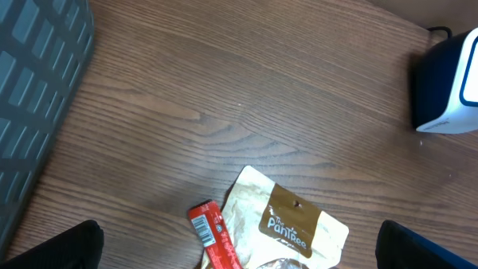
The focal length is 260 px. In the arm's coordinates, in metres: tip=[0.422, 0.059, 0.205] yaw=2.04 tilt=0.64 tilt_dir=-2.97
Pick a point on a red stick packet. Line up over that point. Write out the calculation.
Red stick packet: at (205, 215)
Where the gripper would land: (195, 200)
Error right in the picture ≈ 0.009 m
Error up in the picture ≈ -0.015 m
Picture right, in the arm's axes = (cos(yaw), sin(yaw)) = (cos(2.04), sin(2.04)) = (-0.452, 0.892)
Picture up, in the arm's axes = (-sin(yaw), cos(yaw)) = (-0.892, -0.452)
Move = error right * picture right + error up * picture up = 0.009 * (-0.452, 0.892) + (-0.015) * (-0.892, -0.452) = (0.009, 0.015) m
Goal = tip + move = (0.422, 0.059) + (0.009, 0.015) = (0.431, 0.074) m
Length of the move = sqrt(0.009^2 + 0.015^2) = 0.017 m
Already lined up (within 0.02 m)? 0.017 < 0.02, so yes
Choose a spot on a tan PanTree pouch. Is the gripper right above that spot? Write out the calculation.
Tan PanTree pouch: at (287, 237)
Where the gripper would land: (195, 200)
Error right in the picture ≈ 0.100 m
Error up in the picture ≈ -0.039 m
Picture right, in the arm's axes = (cos(yaw), sin(yaw)) = (cos(2.04), sin(2.04)) = (-0.452, 0.892)
Picture up, in the arm's axes = (-sin(yaw), cos(yaw)) = (-0.892, -0.452)
Move = error right * picture right + error up * picture up = 0.100 * (-0.452, 0.892) + (-0.039) * (-0.892, -0.452) = (-0.010, 0.107) m
Goal = tip + move = (0.422, 0.059) + (-0.010, 0.107) = (0.412, 0.166) m
Length of the move = sqrt((-0.010)^2 + 0.107^2) = 0.107 m
Lined up (within 0.02 m)? 0.107 >= 0.02, so no
